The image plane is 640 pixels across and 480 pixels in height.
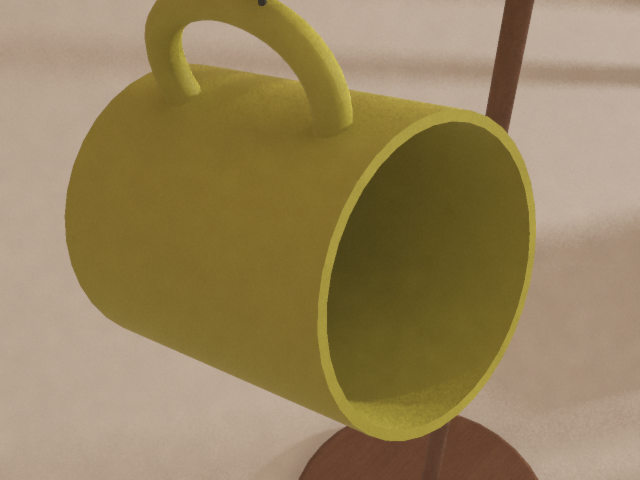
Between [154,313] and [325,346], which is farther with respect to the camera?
[154,313]

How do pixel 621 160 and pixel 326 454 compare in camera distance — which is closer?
pixel 326 454

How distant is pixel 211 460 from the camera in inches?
28.73

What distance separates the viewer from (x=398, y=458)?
71.7 centimetres

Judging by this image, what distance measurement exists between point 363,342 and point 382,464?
0.383 metres

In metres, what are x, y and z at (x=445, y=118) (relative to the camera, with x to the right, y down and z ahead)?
(0.030, -0.029, 0.284)

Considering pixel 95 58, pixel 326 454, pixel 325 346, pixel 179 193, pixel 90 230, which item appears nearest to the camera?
pixel 325 346

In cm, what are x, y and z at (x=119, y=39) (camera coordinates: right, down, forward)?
(-16.6, -16.6, 97.5)

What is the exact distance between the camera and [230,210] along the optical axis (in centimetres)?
28.7

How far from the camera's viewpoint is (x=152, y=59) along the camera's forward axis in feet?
1.028

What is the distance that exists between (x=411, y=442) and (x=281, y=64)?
367 millimetres

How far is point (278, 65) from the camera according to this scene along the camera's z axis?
3.143 feet

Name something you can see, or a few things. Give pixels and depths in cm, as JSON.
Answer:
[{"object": "mug", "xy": [266, 207], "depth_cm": 28.0}]

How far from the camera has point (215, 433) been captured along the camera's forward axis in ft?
2.434

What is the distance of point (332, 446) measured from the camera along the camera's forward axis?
0.722 m

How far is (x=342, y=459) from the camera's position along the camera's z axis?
2.349 feet

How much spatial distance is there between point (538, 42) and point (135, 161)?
0.719 meters

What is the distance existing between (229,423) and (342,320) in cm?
40.5
